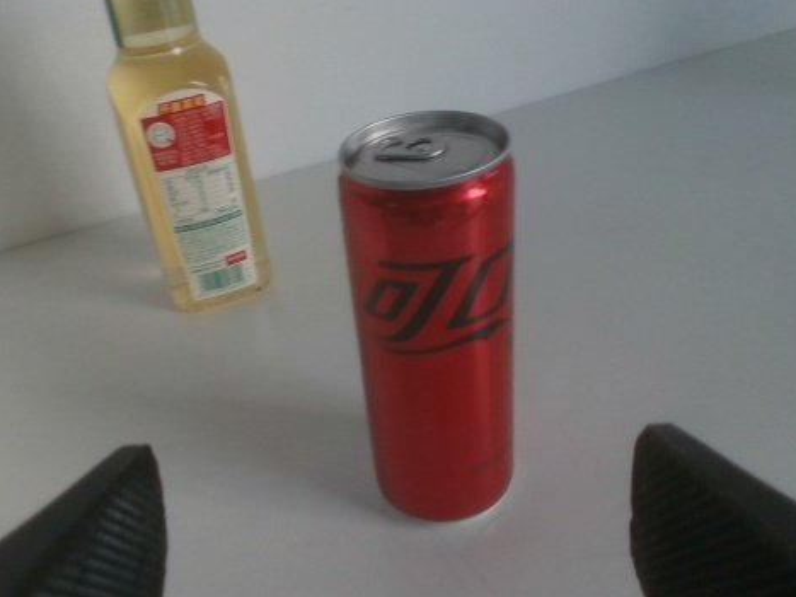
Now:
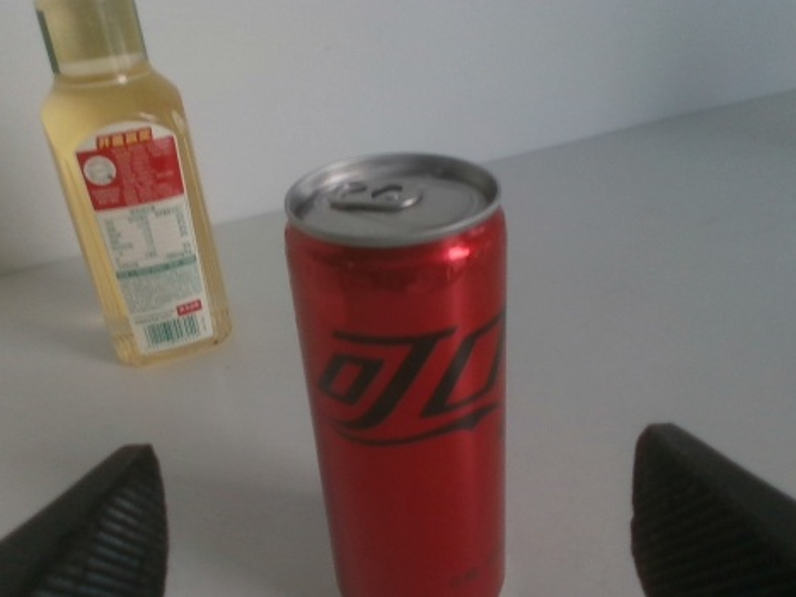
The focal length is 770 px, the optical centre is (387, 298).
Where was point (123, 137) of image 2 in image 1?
[180, 103]
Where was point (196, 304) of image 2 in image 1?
[242, 254]
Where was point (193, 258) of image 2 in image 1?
[239, 212]
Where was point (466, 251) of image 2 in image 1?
[482, 191]
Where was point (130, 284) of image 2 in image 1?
[186, 237]
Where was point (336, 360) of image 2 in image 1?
[380, 285]
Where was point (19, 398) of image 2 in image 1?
[89, 339]
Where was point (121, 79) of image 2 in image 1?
[177, 50]
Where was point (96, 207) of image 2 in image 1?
[157, 168]
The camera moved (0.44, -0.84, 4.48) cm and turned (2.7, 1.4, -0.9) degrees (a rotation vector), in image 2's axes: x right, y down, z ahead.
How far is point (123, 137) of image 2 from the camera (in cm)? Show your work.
Match in image 1: (180, 103)
Lens distortion: small
Corrected for the turn = (180, 103) rotated by (-2.7, -1.4, 0.9) degrees = (165, 137)
Parallax in x = 165 - 123 = 42 px
Pixels from centre = 165 - 387 = -222 px
Depth = (focal length · move right - pixels from centre · move ahead) / parallax = (770 · 0.44 - (-222) · 4.48) / 42 = (338.8 - (-994.56)) / 42 = 1333.36 / 42 = 31.7 cm
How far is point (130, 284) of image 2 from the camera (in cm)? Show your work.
Match in image 1: (186, 237)
Lens distortion: small
Corrected for the turn = (186, 237) rotated by (-2.7, -1.4, 0.9) degrees = (167, 270)
Parallax in x = 167 - 130 = 37 px
Pixels from centre = 167 - 387 = -220 px
Depth = (focal length · move right - pixels from centre · move ahead) / parallax = (770 · 0.44 - (-220) · 4.48) / 37 = (338.8 - (-985.6)) / 37 = 1324.4 / 37 = 35.8 cm
